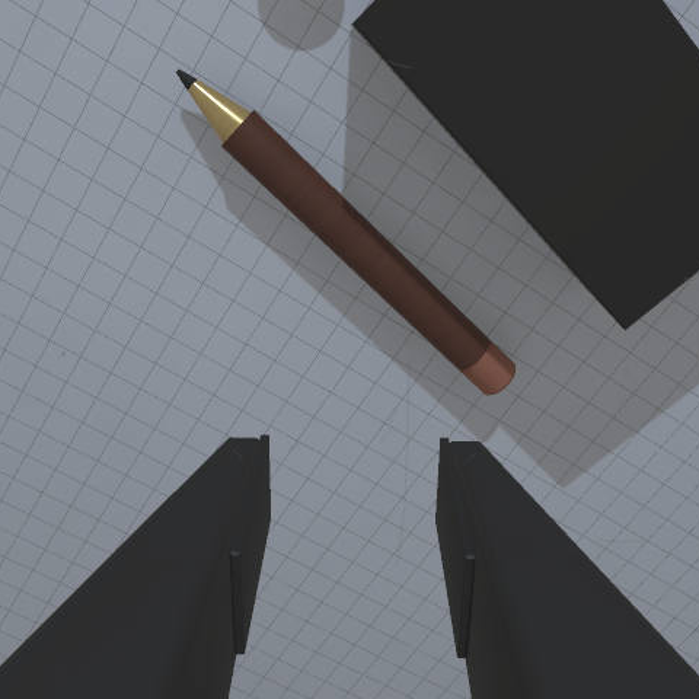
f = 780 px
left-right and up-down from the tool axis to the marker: left 0.002 meters and up 0.019 meters
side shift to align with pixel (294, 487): left 0.022 meters
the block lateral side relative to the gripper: right
